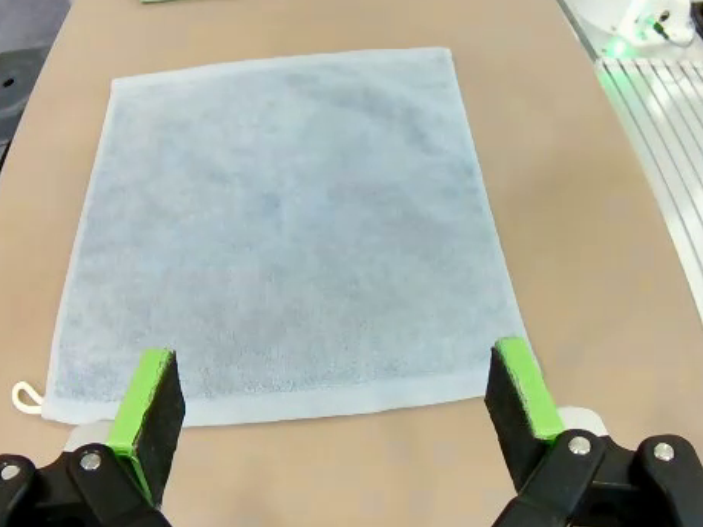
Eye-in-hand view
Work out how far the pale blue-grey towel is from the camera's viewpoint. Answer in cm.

~42.5 centimeters

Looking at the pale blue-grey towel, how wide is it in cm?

~33.8 centimeters

